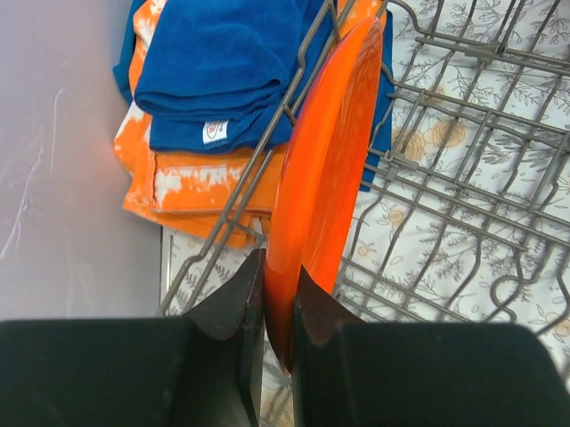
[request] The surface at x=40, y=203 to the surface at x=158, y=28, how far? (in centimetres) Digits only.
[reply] 18.6
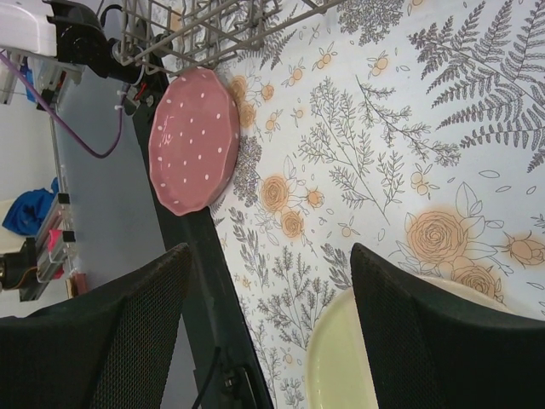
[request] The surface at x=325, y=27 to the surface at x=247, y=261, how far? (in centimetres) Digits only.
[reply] 26.1
